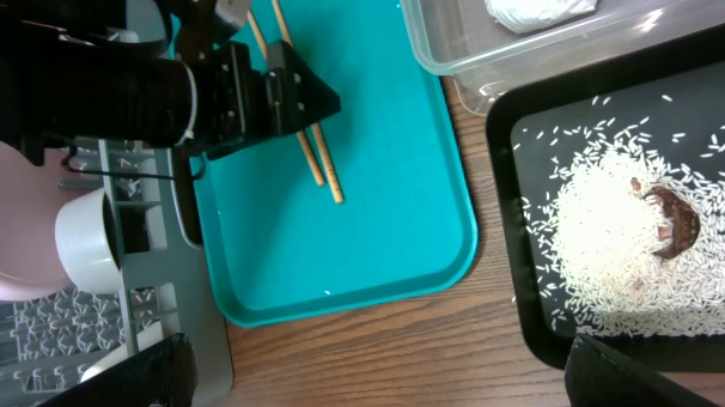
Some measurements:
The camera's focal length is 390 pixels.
Which way should the end effector shift to line up with the black tray near (x=719, y=353), left or right? Answer in a sentence.
The lateral correction needed for the black tray near (x=719, y=353) is to the right.
how far is the black tray near (x=719, y=353) in front of gripper along the direction its pointing
Roughly is fine. Answer in a sentence.
The axial distance from the jaws to the black tray near (x=719, y=353) is 107 millimeters.
To center the gripper on the teal tray near (x=312, y=257), go left or right? Answer in a sentence.
Horizontally, the teal tray near (x=312, y=257) is offset from the gripper to the left.
Along the tool's pointing axis, how far past the tip is the teal tray near (x=312, y=257)? Roughly is fine. Answer in a sentence.
For the fingertips to be even with the teal tray near (x=312, y=257), the arm must advance 261 millimeters.
